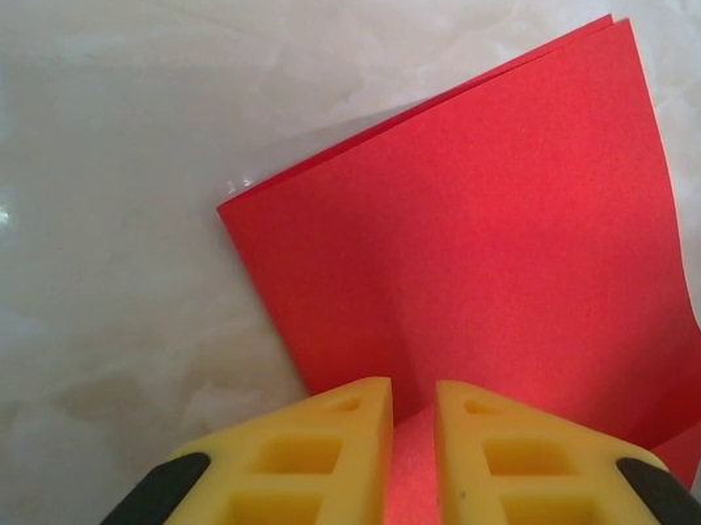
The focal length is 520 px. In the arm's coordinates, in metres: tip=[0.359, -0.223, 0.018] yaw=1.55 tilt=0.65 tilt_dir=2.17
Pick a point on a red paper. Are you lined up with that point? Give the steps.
Red paper: at (485, 240)
Where the gripper would land if it went straight down: (407, 397)
Error right in the picture ≈ 0.017 m
Error up in the picture ≈ 0.028 m
Picture right, in the arm's axes = (cos(yaw), sin(yaw)) = (cos(1.55), sin(1.55)) = (0.021, 1.000)
Picture up, in the arm's axes = (-sin(yaw), cos(yaw)) = (-1.000, 0.021)
Move = error right · picture right + error up · picture up = 0.017 · (0.021, 1.000) + 0.028 · (-1.000, 0.021) = (-0.028, 0.018) m
Goal = tip + move = (0.359, -0.223) + (-0.028, 0.018) = (0.331, -0.205) m
Distance to move = √((-0.028)² + 0.018²) = 0.033 m
Lined up (within 0.02 m)? 0.033 ≥ 0.02, so no
